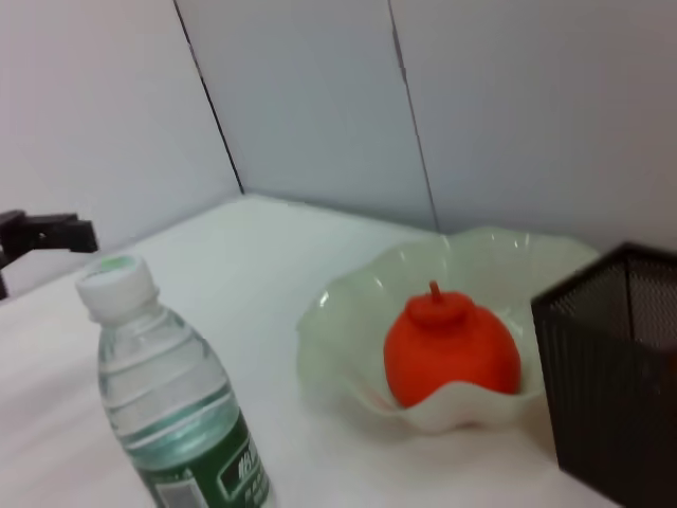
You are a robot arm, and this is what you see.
- is the plate seen at (350, 316) nearer to camera compared to point (275, 151)
Reply YES or NO.
- YES
- What is the range offset of point (24, 156) behind point (461, 113)? Roughly is fine.
- 21 centimetres
- How much distance separates the camera from point (531, 439)? Roughly is fine.
- 38 centimetres
